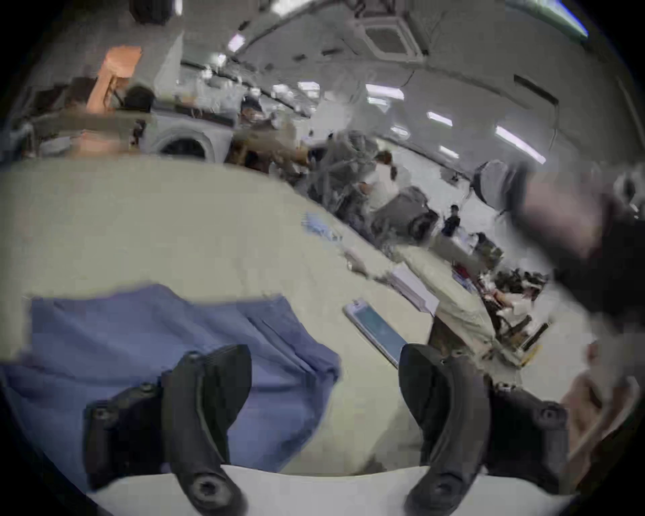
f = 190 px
Pixel (387, 353) is at a depth of 29.5 cm.
Pixel (179, 320) is at a depth of 17.4 cm.
Pixel (319, 186) is at a depth of 143.8 cm.
